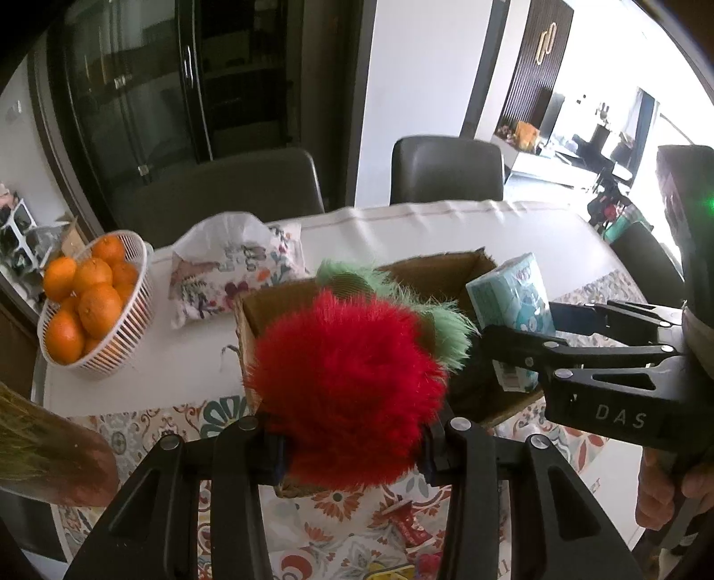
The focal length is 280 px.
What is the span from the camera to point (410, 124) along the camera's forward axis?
3.816 feet

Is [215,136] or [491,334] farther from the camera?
[215,136]

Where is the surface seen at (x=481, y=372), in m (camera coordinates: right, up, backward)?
(0.133, -0.072, -0.259)

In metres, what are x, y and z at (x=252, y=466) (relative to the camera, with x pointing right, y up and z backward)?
(-0.029, -0.046, -0.065)

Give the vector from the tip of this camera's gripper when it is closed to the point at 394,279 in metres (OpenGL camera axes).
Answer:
(0.035, 0.055, -0.101)

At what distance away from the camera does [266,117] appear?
3.783 ft

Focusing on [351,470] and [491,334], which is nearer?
[351,470]

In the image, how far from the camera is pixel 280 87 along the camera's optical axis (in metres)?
1.028

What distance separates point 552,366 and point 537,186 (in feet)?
9.994

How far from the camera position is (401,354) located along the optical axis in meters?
0.081

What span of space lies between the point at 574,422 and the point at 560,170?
10.917ft

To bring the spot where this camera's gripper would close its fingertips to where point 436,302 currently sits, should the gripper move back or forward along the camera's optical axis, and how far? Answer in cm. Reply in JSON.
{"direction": "forward", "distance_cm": 15.5}

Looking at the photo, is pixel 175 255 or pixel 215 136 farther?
pixel 215 136

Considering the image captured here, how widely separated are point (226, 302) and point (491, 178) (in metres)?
0.704

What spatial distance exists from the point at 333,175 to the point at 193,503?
1693 millimetres

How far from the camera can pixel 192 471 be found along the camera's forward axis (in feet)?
0.199

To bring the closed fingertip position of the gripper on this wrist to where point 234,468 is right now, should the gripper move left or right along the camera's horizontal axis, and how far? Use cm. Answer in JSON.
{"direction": "left", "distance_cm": 3.1}

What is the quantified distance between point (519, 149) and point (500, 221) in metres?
2.180

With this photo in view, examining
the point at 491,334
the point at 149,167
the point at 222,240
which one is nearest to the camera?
the point at 491,334

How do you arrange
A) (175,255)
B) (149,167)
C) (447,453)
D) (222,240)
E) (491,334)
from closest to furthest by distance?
(447,453) → (491,334) → (222,240) → (175,255) → (149,167)

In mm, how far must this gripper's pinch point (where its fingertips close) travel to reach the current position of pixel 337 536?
230

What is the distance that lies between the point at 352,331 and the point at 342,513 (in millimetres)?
265

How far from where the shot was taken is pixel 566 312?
0.459ft

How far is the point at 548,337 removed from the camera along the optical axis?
4.17 inches

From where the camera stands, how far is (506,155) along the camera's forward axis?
79.96 inches

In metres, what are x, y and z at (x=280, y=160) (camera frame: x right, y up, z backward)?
(-0.128, 0.248, -0.418)

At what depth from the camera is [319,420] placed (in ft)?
0.240
